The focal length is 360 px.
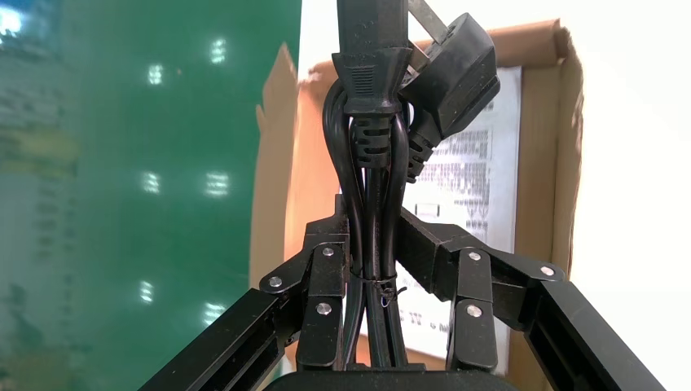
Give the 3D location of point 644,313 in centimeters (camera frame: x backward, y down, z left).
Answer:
(-21.0, 6.8, -17.9)

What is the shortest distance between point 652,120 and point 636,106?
0.01 meters

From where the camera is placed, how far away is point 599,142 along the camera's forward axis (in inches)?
8.65

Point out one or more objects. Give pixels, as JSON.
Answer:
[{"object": "sheet", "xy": [481, 163]}]

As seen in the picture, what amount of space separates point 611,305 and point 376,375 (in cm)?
21.9

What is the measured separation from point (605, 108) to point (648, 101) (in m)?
0.02

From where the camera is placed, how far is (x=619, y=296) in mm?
217

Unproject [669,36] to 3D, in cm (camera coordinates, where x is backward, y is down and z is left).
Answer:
(-20.3, -9.4, -18.6)

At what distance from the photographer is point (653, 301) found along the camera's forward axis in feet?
0.68

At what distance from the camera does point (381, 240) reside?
0.14 metres

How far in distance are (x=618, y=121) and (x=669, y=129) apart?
2.4 centimetres

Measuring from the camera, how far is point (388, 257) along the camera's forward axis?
0.14 m

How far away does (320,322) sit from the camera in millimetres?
91

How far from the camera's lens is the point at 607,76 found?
217 millimetres

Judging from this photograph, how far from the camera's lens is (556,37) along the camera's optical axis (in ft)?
0.67
